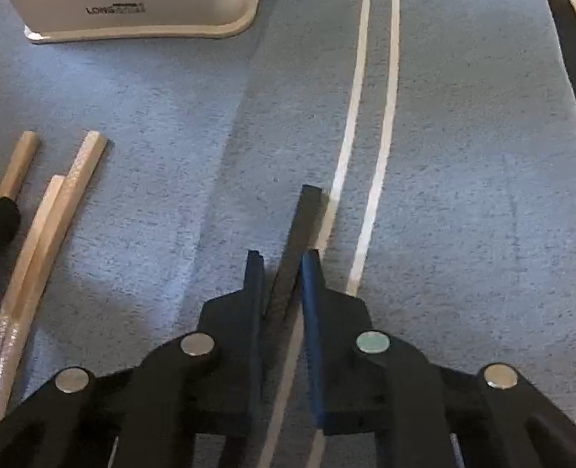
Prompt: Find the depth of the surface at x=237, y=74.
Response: Roughly 162 millimeters from the viewpoint.

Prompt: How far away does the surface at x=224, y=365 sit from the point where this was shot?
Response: Close to 79 millimeters.

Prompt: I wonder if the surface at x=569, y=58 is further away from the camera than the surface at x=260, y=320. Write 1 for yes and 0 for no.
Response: 1

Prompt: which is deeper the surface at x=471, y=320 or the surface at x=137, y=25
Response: That's the surface at x=137, y=25.

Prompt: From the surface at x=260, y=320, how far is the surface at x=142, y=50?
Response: Best guess: 143 millimeters.

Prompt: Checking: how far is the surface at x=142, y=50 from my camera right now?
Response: Somewhere near 171 millimeters.

